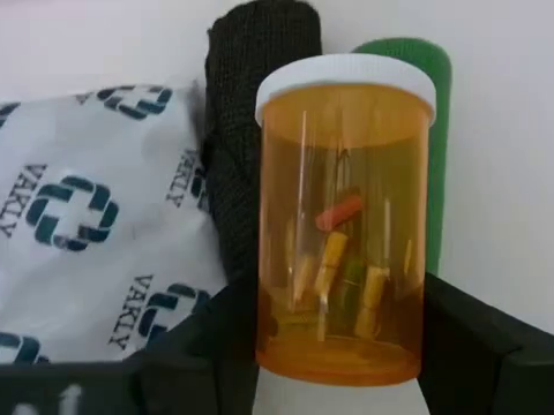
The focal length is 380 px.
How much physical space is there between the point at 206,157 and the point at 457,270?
0.102 meters

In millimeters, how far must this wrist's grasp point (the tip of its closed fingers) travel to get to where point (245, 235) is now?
27

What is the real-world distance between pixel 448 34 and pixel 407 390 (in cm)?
14.1

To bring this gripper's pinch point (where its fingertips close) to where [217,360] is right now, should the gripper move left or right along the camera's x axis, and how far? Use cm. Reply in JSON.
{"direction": "left", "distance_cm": 2.4}

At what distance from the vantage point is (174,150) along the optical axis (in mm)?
120

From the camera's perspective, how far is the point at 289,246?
0.076 meters

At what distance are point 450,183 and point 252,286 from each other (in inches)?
3.71

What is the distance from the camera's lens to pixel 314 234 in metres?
0.074

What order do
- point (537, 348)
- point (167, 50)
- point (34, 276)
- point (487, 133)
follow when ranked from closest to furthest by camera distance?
point (537, 348)
point (34, 276)
point (487, 133)
point (167, 50)

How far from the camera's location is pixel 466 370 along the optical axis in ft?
0.217

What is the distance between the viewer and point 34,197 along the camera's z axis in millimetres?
106

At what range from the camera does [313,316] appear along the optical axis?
0.237ft

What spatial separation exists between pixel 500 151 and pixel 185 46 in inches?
5.40

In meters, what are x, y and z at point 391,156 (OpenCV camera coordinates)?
(0.023, -0.010, 0.075)

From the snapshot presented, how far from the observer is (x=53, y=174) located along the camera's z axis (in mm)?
108

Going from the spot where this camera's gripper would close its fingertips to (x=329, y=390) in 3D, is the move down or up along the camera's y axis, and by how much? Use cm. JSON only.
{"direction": "down", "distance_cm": 5.1}

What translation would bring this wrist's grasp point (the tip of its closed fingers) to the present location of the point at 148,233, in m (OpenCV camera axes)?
(-0.053, -0.013, 0.004)

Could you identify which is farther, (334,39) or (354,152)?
(334,39)

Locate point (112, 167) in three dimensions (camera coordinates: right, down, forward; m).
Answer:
(-0.048, -0.012, 0.112)

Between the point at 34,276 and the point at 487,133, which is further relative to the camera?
the point at 487,133

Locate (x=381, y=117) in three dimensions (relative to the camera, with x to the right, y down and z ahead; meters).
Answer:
(0.021, -0.018, 0.074)

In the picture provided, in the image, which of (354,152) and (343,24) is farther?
(343,24)

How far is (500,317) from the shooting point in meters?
0.069

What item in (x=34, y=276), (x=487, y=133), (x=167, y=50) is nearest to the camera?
(x=34, y=276)

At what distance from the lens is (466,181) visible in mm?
141

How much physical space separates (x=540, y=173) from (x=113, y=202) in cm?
15.0
